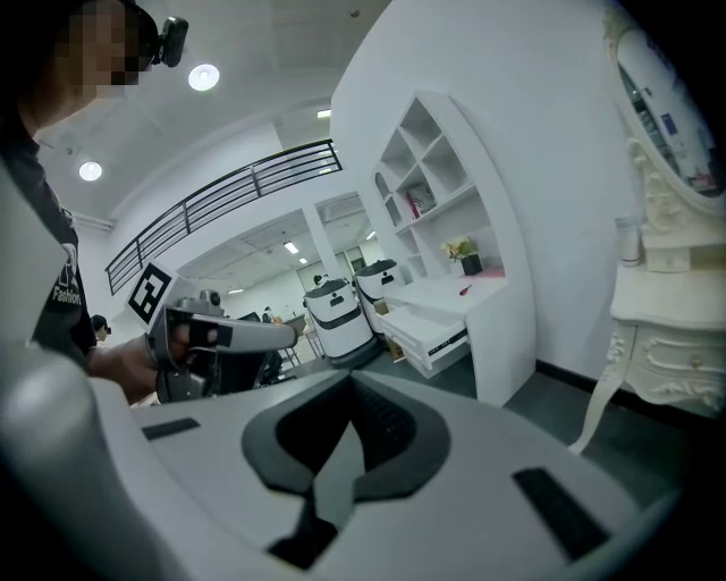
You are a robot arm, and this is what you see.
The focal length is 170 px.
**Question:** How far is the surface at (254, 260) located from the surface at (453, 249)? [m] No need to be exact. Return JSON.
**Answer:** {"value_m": 4.8}

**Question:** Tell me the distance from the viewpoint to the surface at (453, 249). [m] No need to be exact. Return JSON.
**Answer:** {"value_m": 1.0}

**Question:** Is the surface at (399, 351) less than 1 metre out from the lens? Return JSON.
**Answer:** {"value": false}

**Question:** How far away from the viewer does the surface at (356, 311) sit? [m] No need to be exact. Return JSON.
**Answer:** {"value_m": 2.1}

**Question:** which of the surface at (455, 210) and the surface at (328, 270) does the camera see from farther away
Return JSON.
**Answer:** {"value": "surface at (328, 270)"}

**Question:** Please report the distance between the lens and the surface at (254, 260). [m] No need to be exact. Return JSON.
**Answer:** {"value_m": 4.3}

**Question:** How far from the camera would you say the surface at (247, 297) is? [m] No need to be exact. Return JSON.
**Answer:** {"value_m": 5.0}

